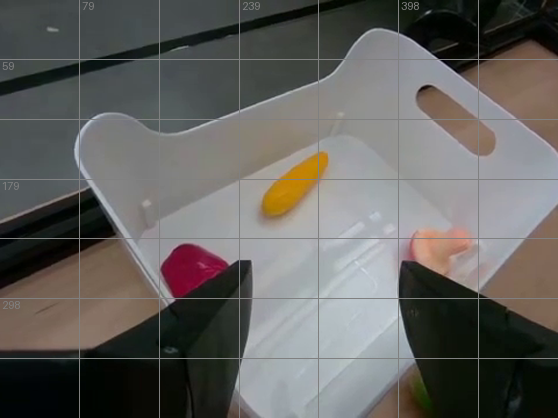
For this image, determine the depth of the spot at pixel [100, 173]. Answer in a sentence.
The spot at pixel [100, 173] sits about 15 centimeters away.
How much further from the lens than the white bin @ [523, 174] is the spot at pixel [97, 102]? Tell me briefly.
Estimated 115 centimeters.
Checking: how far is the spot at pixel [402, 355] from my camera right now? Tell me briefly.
Looks like 19 centimeters.
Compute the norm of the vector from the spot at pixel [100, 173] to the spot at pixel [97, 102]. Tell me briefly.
About 137 centimeters.
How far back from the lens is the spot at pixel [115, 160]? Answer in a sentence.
The spot at pixel [115, 160] sits about 16 centimeters away.
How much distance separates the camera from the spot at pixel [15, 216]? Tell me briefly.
Roughly 19 centimeters from the viewpoint.
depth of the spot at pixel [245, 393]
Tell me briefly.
Roughly 17 centimeters from the viewpoint.
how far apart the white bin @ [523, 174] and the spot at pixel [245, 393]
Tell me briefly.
~18 centimeters
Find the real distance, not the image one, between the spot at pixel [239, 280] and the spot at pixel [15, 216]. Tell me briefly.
Straight line: 15 centimeters.
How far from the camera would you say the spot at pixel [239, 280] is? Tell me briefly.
About 9 centimeters.
